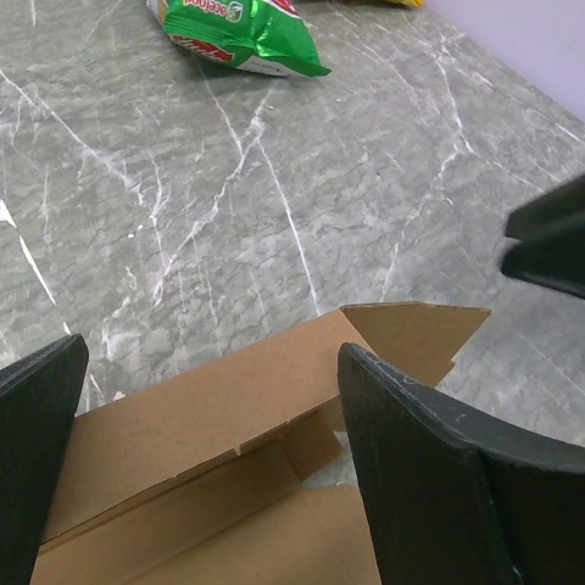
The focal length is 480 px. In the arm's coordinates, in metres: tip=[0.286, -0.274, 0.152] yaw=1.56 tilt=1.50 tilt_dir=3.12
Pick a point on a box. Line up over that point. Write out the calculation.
Box: pixel (179, 490)
Going straight down, the gripper lands at: (206, 364)
Error right in the image: about 0.003 m
Error up in the image: about -0.009 m
Image right, in the arm's axes = (cos(yaw), sin(yaw)) = (cos(1.56), sin(1.56)) = (0.011, 1.000)
Image up, in the arm's axes = (-sin(yaw), cos(yaw)) = (-1.000, 0.011)
Move = error right * image right + error up * image up = 0.003 * (0.011, 1.000) + (-0.009) * (-1.000, 0.011) = (0.009, 0.003) m
Target = tip + move = (0.286, -0.274) + (0.009, 0.003) = (0.295, -0.271) m
Distance to move = sqrt(0.009^2 + 0.003^2) = 0.009 m
Lined up before moving (within 0.02 m)? 0.009 < 0.02, so yes
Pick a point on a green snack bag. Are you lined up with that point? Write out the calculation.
Green snack bag: pixel (250, 35)
Going straight down, the gripper lands at: (206, 364)
Error right in the image: about 0.033 m
Error up in the image: about 0.362 m
Image right, in the arm's axes = (cos(yaw), sin(yaw)) = (cos(1.56), sin(1.56)) = (0.011, 1.000)
Image up, in the arm's axes = (-sin(yaw), cos(yaw)) = (-1.000, 0.011)
Move = error right * image right + error up * image up = 0.033 * (0.011, 1.000) + 0.362 * (-1.000, 0.011) = (-0.362, 0.037) m
Target = tip + move = (0.286, -0.274) + (-0.362, 0.037) = (-0.076, -0.237) m
Distance to move = sqrt((-0.362)^2 + 0.037^2) = 0.364 m
Lined up (within 0.02 m)? 0.364 >= 0.02, so no
